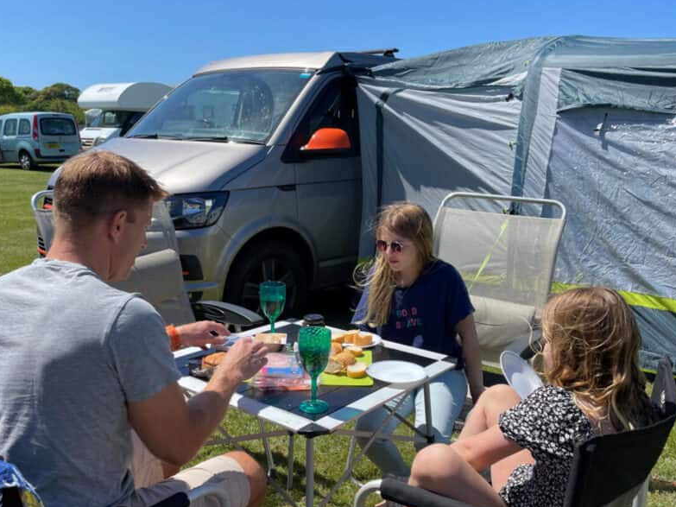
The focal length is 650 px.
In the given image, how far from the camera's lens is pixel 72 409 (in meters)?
1.39

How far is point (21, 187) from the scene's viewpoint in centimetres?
1610

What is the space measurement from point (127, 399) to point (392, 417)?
1336mm

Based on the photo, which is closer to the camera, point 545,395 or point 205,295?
point 545,395

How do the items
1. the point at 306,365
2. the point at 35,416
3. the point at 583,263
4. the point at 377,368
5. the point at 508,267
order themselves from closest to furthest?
1. the point at 35,416
2. the point at 306,365
3. the point at 377,368
4. the point at 508,267
5. the point at 583,263

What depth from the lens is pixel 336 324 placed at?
5.23 meters

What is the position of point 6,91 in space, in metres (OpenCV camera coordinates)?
(-28.51, -13.93, 56.16)

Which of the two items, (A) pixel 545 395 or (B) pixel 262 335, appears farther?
(B) pixel 262 335

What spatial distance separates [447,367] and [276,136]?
9.65 feet

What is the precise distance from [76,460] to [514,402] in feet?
4.36

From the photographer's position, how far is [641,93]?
4245 millimetres

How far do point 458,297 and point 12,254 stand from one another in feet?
24.2

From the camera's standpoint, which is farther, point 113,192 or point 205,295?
point 205,295

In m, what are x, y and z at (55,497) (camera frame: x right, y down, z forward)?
(-0.63, 0.54, 1.42)

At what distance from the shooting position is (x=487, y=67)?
16.0 feet

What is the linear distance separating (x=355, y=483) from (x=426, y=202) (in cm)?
282

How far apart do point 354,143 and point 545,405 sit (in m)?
4.14

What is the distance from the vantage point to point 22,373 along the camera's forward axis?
54.6 inches

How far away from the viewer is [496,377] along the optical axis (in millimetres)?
4260

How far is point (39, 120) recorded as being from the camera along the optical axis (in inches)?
799

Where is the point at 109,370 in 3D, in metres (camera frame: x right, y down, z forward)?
(-0.50, 0.25, 1.40)

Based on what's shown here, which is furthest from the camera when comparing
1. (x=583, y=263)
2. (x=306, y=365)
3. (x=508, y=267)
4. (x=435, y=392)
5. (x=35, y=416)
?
(x=583, y=263)

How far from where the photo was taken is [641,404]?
168cm
